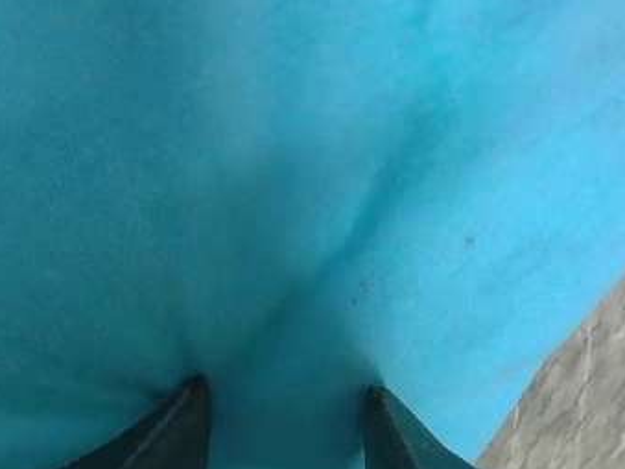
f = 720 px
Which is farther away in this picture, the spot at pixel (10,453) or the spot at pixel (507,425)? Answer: The spot at pixel (507,425).
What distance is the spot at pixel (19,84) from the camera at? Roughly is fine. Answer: 11 centimeters.
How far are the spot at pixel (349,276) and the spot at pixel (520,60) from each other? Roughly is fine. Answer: 6 centimeters.
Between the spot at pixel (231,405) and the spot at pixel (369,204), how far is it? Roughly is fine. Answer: 5 centimeters.
